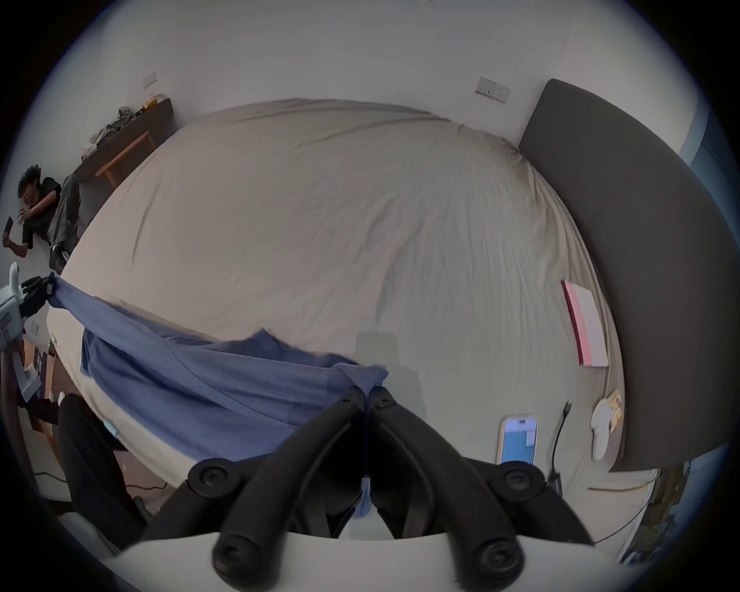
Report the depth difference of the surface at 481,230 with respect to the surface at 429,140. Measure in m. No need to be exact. -0.21
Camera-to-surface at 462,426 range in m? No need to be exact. 0.25
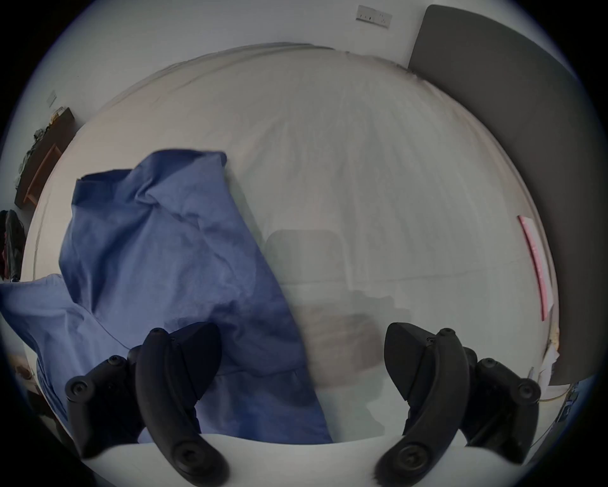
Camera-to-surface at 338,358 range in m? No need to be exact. 0.10
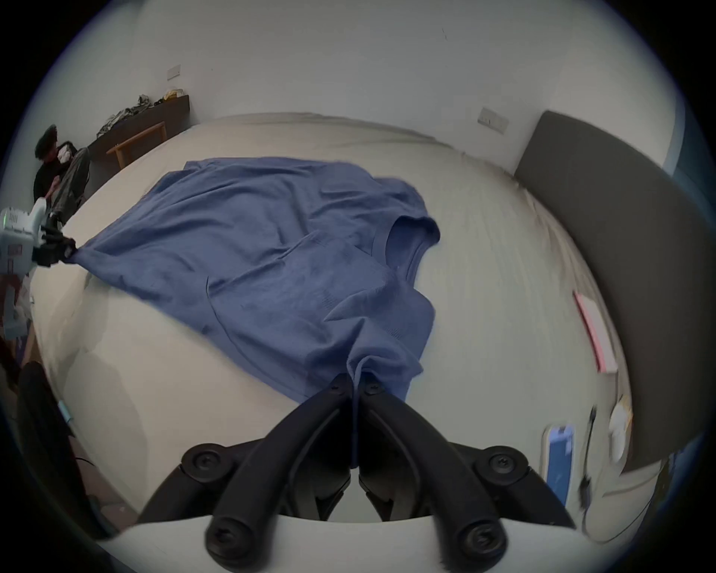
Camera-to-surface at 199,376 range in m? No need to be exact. 0.16
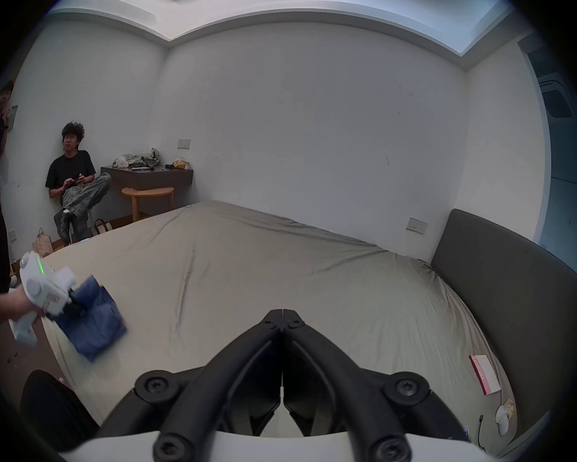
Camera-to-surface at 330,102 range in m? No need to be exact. 1.11
